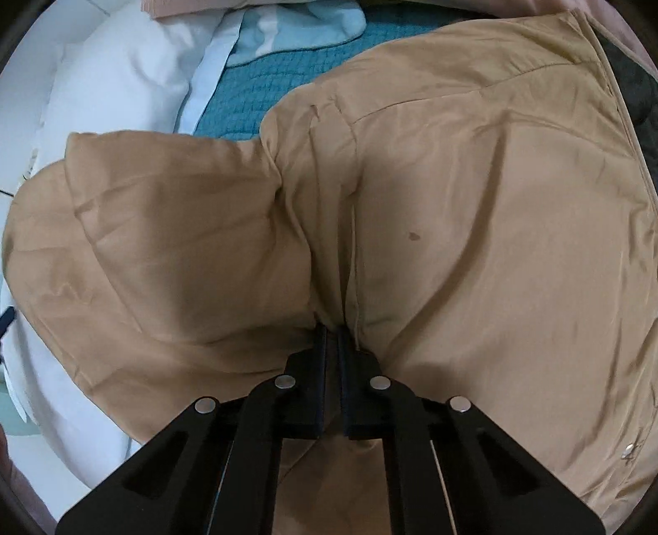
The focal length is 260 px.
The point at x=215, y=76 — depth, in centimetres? Maybe 18.4 cm.
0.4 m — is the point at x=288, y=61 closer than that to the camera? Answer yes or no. Yes
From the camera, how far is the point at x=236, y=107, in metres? Close to 0.178 m.
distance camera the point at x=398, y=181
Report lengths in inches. I'd estimate 4.6 in.
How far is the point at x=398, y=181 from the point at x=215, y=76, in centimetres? Somewhere around 21.5 cm.
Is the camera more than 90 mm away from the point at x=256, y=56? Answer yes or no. Yes
